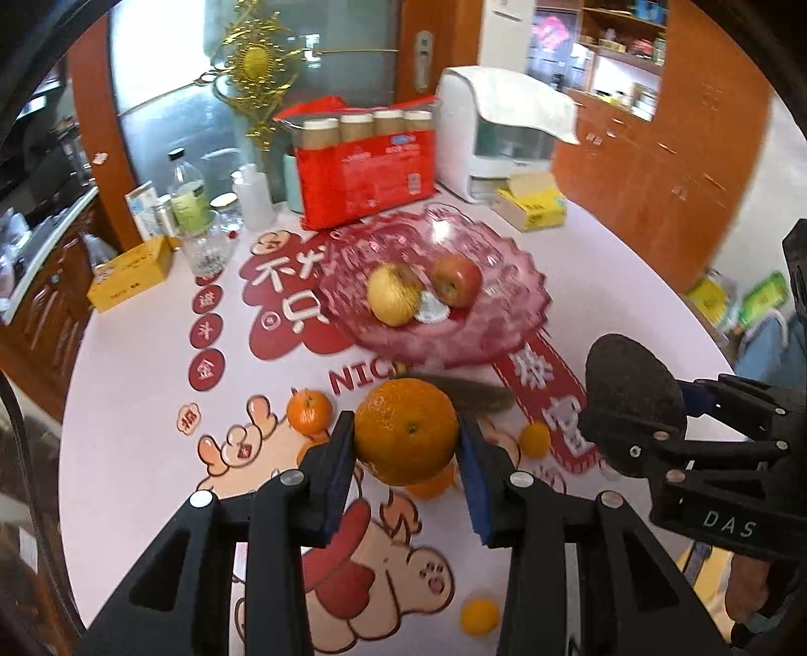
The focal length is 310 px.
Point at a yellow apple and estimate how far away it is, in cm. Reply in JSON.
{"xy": [394, 294], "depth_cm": 32.7}
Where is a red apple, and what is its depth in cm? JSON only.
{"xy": [457, 280], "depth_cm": 35.2}
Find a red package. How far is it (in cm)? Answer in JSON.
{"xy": [366, 177], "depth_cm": 47.4}
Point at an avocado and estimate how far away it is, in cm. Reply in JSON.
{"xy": [633, 389], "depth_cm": 11.8}
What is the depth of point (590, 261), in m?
0.503
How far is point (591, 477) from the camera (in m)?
0.262
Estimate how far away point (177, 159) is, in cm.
36.2
